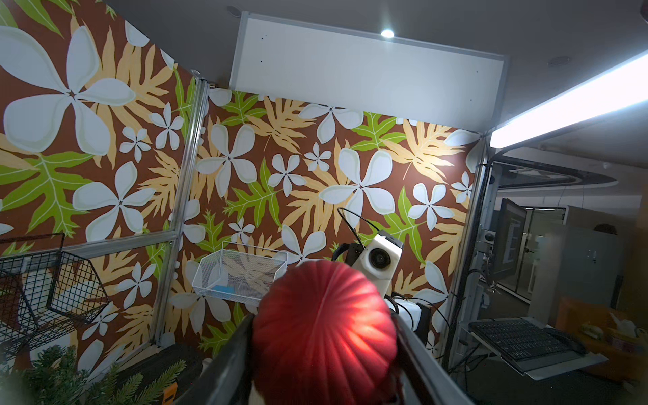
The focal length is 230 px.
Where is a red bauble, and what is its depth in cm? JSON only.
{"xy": [325, 332], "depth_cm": 7.1}
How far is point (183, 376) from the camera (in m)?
0.656
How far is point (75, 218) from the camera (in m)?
0.549
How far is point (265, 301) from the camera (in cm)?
8.1
